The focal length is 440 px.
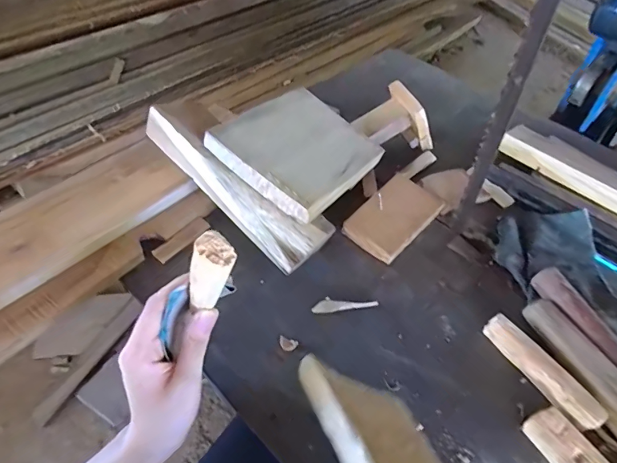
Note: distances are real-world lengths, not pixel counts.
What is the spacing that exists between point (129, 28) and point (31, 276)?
1159 mm

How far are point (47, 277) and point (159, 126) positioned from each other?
0.194m

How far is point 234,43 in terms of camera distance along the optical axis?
4.913 feet

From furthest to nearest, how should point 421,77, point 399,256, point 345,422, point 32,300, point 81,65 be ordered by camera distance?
1. point 81,65
2. point 421,77
3. point 399,256
4. point 32,300
5. point 345,422

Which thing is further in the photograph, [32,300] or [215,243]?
[32,300]

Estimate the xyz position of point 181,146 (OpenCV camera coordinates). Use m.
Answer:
(-0.140, -0.093, 0.478)

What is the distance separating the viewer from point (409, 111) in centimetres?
57.7

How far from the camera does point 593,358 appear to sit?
15.42 inches

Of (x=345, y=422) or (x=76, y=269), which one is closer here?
(x=345, y=422)

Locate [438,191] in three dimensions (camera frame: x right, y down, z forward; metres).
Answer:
(0.168, -0.052, 0.563)

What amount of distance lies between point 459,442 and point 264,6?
1564mm

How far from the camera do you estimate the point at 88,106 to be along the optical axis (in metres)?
1.233

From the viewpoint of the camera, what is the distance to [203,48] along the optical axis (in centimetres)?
144.4

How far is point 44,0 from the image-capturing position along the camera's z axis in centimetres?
118.0

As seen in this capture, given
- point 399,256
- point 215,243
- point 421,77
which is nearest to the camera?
point 215,243

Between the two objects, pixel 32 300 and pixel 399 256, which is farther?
pixel 399 256

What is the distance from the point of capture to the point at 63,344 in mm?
1132

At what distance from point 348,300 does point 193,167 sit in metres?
0.220

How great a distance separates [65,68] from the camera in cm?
126.6

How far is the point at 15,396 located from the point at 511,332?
3.877ft

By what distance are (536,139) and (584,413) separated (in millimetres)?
361

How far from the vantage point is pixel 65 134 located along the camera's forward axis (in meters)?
1.198

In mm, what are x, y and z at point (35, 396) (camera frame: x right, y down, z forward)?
(-670, 405, 1069)
